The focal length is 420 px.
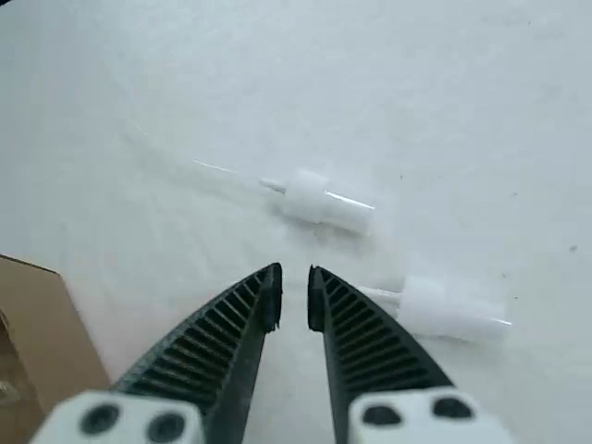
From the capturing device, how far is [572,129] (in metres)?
0.200

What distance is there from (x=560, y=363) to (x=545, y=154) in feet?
0.313

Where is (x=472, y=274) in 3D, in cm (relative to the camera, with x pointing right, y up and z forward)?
(7.5, -2.3, 18.7)

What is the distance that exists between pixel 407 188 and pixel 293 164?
0.197ft

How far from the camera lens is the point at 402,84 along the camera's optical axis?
22.7 centimetres

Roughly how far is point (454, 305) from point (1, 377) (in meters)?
0.230

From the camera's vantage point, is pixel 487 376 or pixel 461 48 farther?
pixel 461 48

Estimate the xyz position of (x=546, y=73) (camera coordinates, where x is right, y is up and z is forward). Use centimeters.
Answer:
(12.3, 7.6, 21.3)

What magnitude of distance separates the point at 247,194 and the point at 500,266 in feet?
0.420

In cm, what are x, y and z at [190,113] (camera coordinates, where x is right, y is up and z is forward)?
(-6.8, 6.5, 24.8)

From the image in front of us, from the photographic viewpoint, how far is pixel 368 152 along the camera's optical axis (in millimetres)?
218

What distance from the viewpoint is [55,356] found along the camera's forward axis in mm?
175

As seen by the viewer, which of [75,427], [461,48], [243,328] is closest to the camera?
[75,427]

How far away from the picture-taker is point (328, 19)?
0.820 feet

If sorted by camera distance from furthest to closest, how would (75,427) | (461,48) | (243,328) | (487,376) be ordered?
1. (461,48)
2. (487,376)
3. (243,328)
4. (75,427)

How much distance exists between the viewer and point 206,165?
0.235 m

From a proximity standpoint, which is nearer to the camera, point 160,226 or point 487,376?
point 487,376

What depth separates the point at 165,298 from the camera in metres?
0.213

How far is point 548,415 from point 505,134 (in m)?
0.127

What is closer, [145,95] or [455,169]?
[455,169]

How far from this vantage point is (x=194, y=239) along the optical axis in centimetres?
22.1

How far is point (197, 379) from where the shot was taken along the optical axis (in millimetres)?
89

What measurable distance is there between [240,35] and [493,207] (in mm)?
180
